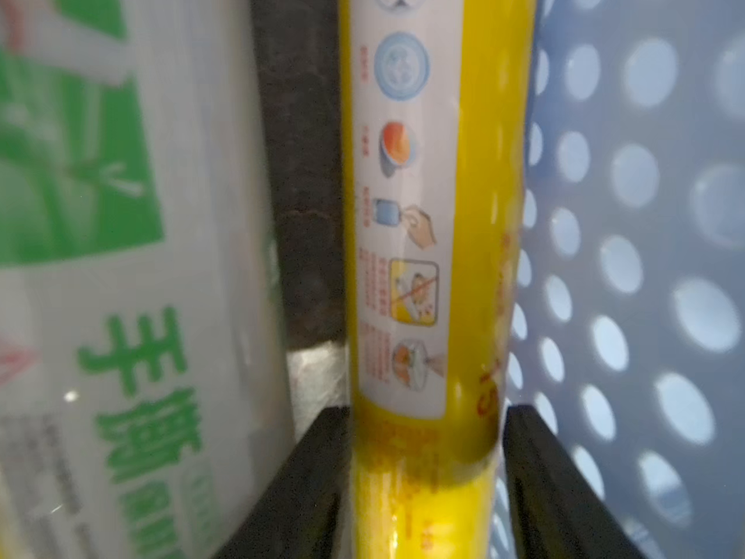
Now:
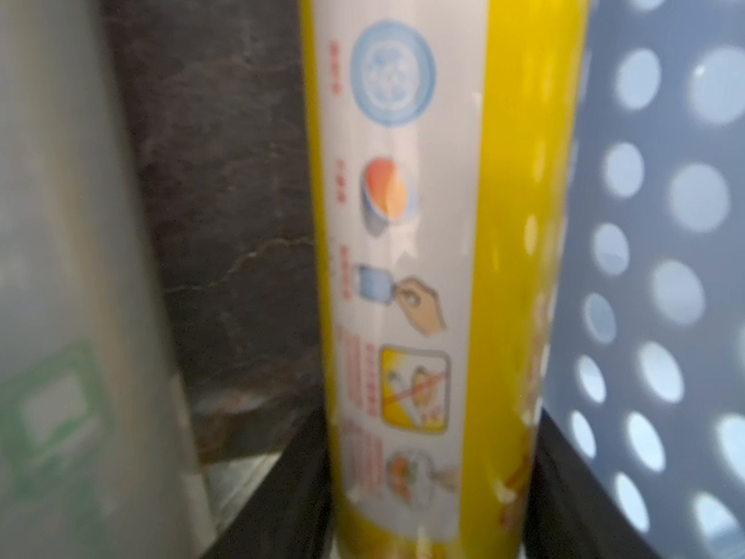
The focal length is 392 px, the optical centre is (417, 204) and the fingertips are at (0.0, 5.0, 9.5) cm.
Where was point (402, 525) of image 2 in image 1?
[404, 405]
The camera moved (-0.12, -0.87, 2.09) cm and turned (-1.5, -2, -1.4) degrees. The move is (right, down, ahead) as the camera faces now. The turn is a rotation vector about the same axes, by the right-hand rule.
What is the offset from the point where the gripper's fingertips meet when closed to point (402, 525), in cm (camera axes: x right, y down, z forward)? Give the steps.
Same point in image 1: (404, 405)
Lens distortion: small
Without the rotation = (404, 405) rotated by (1.5, 2, 1.4) degrees = (413, 392)
Parallax in y = 392 - 525 = -133 px
Pixels from centre = 392 - 204 = 188 px
Depth = (focal length * move down - pixels from centre * move ahead) / parallax = (392 * (-0.87) - 188 * 2.09) / (-133) = (-341.04 - 392.92) / (-133) = -733.96 / (-133) = 5.5 cm
Right of the camera ~ -0.2 cm
Down from the camera ~ 4.2 cm
From the fingertips = (right, down, depth) - fingertips = (-0.2, 4.2, 5.5) - (0.0, 5.0, 9.5) = (-0.2, -0.8, -4.0) cm
Between the fingers? no
